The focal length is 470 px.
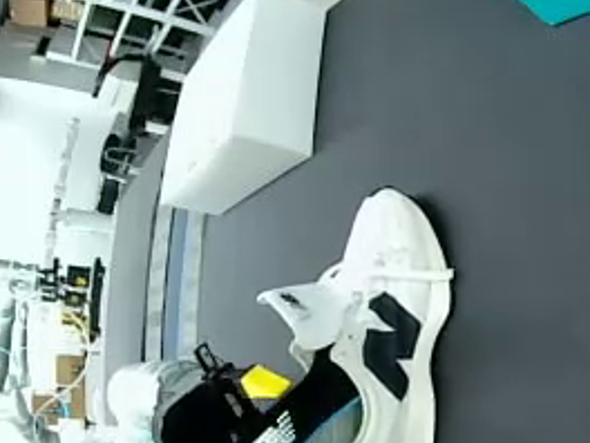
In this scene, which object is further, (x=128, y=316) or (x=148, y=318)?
(x=128, y=316)

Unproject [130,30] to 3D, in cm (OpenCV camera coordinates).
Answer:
(-195.7, -218.2, 482.5)

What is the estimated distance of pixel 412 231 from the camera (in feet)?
1.455

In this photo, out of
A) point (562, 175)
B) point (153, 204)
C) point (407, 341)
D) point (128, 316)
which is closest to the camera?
point (562, 175)

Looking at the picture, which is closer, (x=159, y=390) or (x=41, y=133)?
(x=159, y=390)

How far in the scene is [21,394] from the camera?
134.7 centimetres

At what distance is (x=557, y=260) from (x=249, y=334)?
0.580 meters

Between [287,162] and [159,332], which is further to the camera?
[159,332]

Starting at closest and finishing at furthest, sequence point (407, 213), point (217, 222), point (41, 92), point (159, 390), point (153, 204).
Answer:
point (407, 213)
point (159, 390)
point (217, 222)
point (153, 204)
point (41, 92)

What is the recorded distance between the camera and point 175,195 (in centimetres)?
89.6

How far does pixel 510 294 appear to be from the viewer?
37.4cm

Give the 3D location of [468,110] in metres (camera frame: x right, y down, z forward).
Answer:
(0.176, -0.122, 0.465)

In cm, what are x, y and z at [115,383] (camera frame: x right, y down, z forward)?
(-26.9, 21.4, 61.3)

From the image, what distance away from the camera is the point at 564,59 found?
369 mm

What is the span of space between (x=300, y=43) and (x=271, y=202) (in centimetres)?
27.7

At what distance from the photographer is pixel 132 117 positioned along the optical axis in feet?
11.278

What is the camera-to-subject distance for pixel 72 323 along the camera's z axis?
3.984 m

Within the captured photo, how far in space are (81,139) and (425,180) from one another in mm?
4989

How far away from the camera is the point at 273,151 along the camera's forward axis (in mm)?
710

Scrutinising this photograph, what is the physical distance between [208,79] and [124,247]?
158.2 cm

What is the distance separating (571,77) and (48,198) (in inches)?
197.75

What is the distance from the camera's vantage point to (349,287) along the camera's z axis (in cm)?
43.1

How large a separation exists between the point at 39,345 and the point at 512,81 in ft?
15.446
